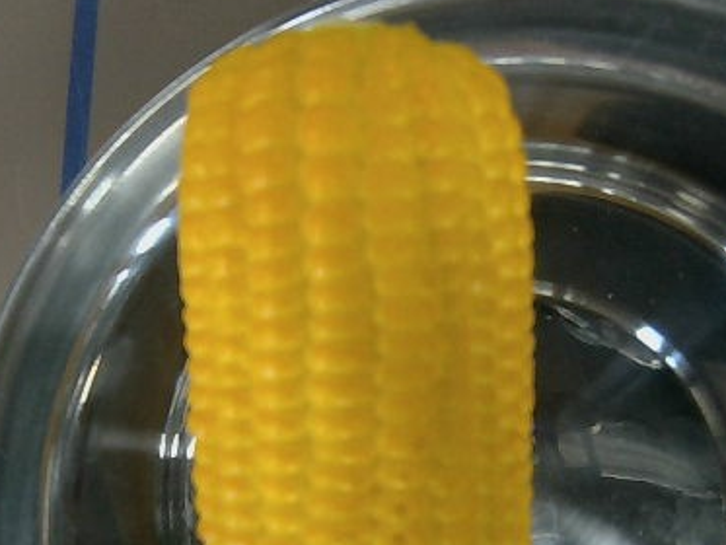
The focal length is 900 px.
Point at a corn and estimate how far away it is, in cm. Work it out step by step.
Pixel: (355, 218)
Edges: (193, 432), (528, 432)
Size in pixels = 528 - 193 = 335 px
Real size: about 4.3 cm
Depth = focal length * real size / size in pixels = 900 * 4.3 / 335 = 11.6 cm
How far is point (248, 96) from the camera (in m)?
0.110
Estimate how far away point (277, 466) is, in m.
0.120
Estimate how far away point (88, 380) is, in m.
0.225
